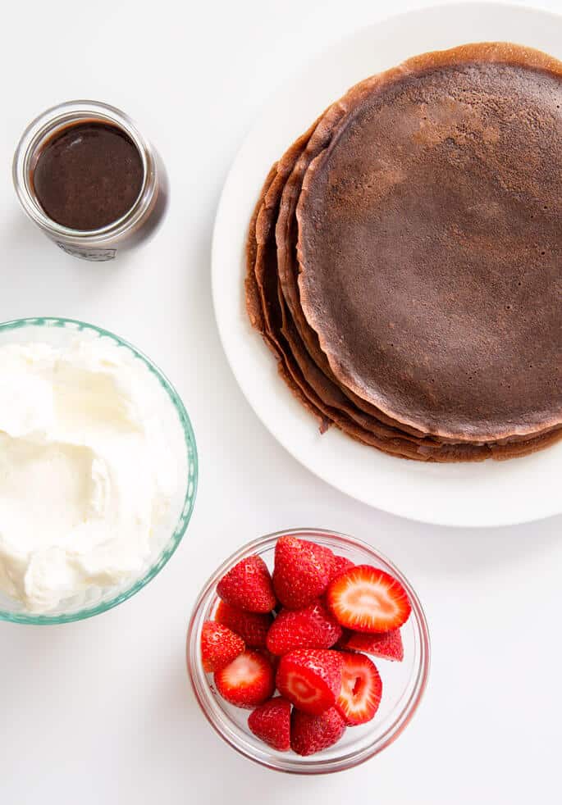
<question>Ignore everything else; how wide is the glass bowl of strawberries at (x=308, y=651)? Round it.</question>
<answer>About 0.12 metres across.</answer>
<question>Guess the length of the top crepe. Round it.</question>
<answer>Roughly 0.20 metres at its longest.</answer>
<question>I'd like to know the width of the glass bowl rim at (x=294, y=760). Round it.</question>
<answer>I'd say 0.12 metres.</answer>
